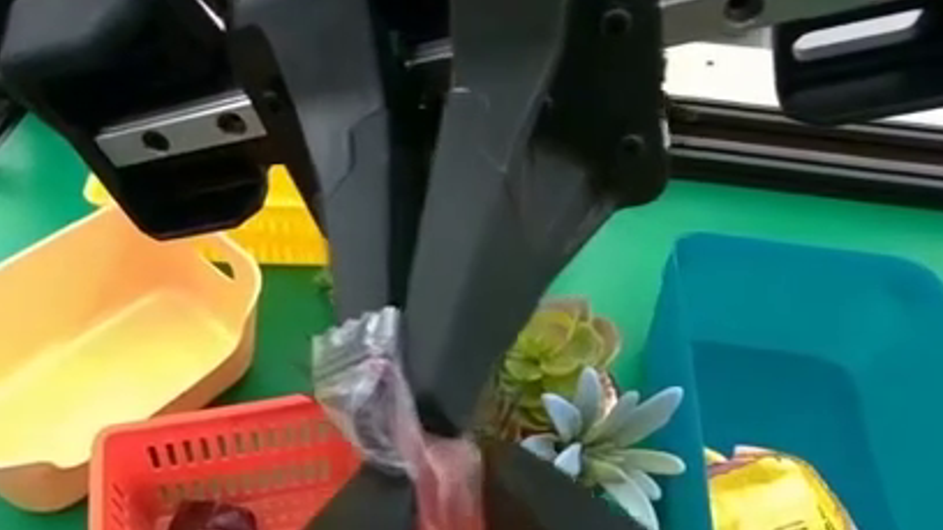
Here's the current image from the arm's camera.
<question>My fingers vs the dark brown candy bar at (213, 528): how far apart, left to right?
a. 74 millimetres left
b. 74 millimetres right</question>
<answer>a</answer>
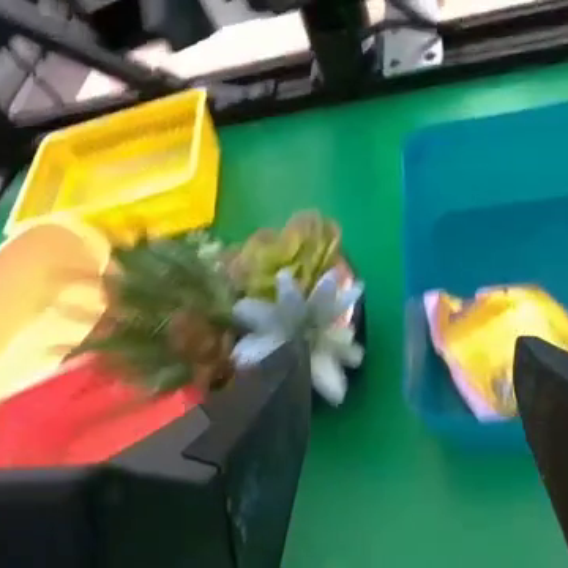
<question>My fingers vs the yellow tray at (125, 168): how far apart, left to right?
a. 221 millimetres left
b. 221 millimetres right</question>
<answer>a</answer>
